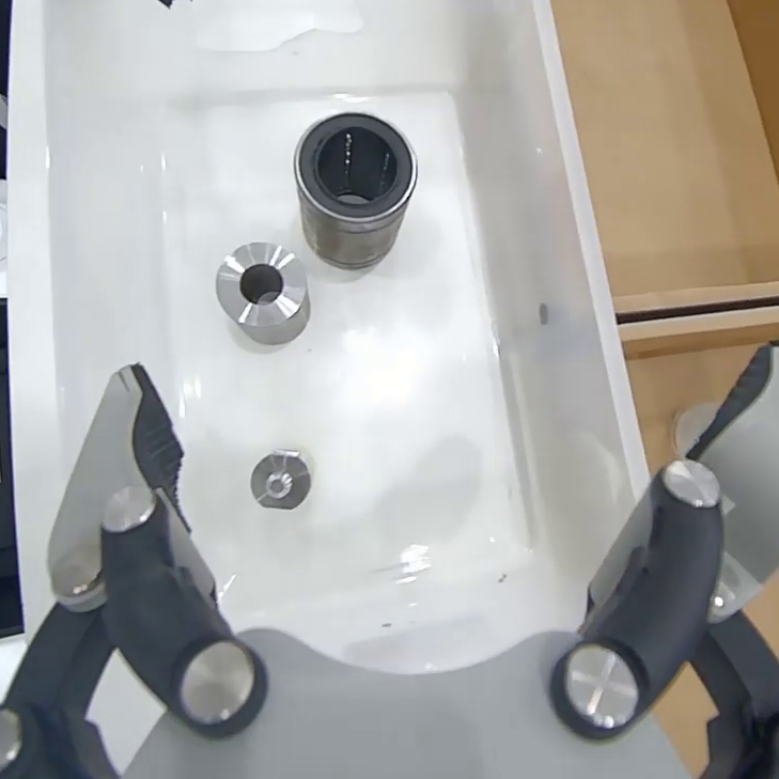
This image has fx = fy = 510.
Input: how wide would u say the small silver nut at <283, 478> is
I need it in cm.
Output: 2.7
Input: Straight-line distance, the silver bushing at <265, 291> to the small silver nut at <283, 478> (cm)?
Output: 8.4
Input: Camera distance of the small silver nut at <283, 478> (cm)?
Output: 22.8
